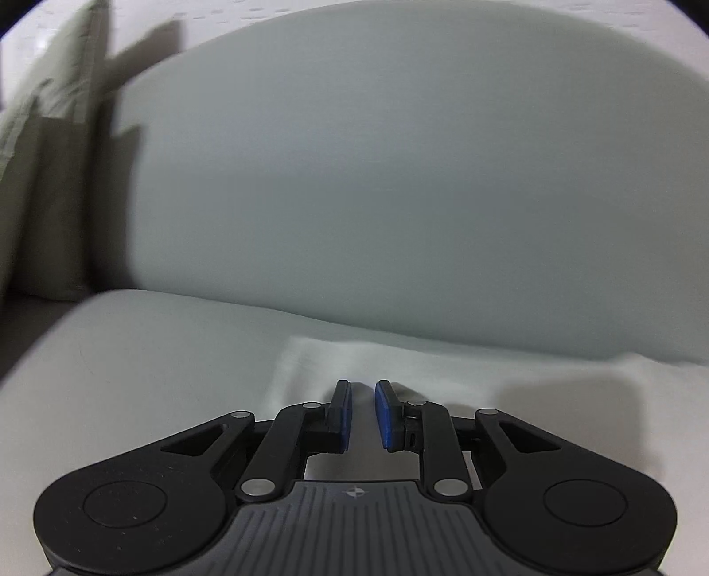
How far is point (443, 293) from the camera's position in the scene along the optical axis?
0.199m

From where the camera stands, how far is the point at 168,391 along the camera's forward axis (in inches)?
6.63

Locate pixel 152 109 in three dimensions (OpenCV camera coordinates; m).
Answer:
(-0.215, -0.211, 0.244)

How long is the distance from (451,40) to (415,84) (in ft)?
0.146

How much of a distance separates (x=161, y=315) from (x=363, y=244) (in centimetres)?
17.1

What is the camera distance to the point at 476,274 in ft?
0.622

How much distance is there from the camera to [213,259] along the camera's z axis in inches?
9.90

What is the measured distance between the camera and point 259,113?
0.685ft

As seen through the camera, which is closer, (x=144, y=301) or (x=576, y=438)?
(x=576, y=438)

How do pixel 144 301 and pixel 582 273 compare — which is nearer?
pixel 582 273

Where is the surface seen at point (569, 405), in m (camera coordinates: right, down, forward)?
(0.109, 0.049, 0.139)

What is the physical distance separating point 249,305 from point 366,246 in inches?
4.17

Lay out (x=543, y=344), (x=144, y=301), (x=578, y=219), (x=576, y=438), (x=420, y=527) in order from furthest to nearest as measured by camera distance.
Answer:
(x=144, y=301)
(x=543, y=344)
(x=578, y=219)
(x=576, y=438)
(x=420, y=527)

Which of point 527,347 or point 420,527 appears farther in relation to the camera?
point 527,347

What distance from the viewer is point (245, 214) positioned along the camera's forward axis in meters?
0.231

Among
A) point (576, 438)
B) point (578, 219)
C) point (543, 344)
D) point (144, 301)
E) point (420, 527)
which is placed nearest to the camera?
point (420, 527)

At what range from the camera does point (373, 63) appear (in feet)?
0.574

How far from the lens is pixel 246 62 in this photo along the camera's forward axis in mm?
202

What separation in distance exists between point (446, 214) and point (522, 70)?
0.374 ft

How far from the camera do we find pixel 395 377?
0.542 ft

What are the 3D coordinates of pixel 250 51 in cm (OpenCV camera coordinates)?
(-9.0, -21.7, 19.8)

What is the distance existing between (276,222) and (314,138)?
0.214 feet

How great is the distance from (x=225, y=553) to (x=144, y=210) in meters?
0.334
